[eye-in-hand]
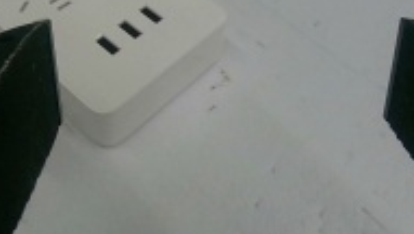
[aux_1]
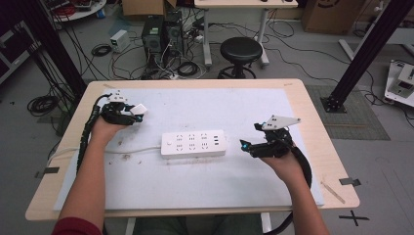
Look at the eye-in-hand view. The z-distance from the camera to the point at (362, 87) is 10.0 inches.
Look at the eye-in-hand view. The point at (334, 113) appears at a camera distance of 9.6 inches.
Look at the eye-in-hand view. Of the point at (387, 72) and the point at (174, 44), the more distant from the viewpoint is the point at (387, 72).
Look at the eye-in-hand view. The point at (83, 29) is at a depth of 8.6 inches.
